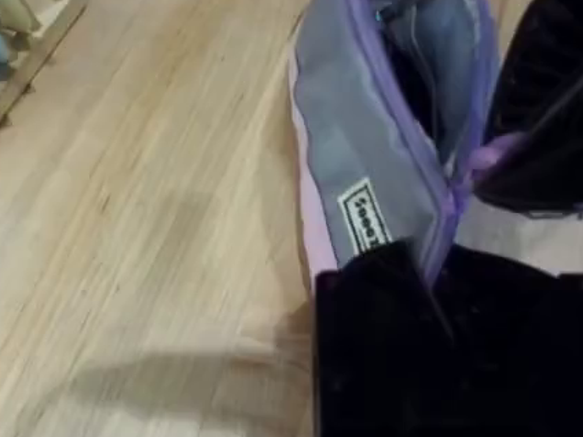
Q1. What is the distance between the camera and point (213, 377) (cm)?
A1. 26 centimeters from the camera.

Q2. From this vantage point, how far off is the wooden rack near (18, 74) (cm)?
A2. About 30 centimeters from the camera.

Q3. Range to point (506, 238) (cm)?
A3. Roughly 30 centimeters.

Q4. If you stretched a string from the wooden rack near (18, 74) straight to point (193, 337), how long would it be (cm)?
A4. Looks like 19 centimeters.

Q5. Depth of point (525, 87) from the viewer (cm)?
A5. Depth: 16 centimeters.

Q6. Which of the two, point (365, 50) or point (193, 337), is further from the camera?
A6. Point (193, 337) is more distant.

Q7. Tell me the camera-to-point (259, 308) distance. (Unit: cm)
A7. Somewhere near 28 centimeters.

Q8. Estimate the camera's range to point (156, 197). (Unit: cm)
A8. About 30 centimeters.

